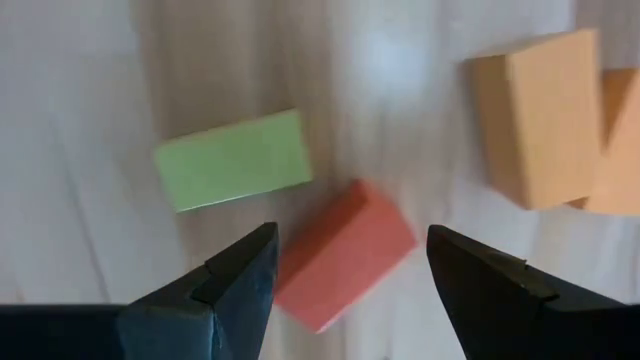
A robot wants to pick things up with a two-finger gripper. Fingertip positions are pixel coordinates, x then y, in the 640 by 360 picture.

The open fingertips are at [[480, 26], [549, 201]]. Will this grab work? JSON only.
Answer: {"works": true}

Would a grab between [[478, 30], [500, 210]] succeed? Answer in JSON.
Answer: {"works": true}

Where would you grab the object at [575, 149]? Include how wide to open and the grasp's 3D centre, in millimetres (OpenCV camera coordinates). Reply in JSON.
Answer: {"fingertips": [[500, 206], [547, 18]], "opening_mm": 77, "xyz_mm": [82, -26, 134]}

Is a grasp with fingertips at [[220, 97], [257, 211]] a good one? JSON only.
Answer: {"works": true}

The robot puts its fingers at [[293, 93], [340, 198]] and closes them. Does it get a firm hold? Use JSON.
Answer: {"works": false, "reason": "blocked"}

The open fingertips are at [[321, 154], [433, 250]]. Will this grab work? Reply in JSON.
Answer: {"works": true}

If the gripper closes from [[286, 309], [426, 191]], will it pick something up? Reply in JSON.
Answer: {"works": true}

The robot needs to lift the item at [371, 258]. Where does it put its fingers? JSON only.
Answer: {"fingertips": [[297, 193], [376, 294]]}

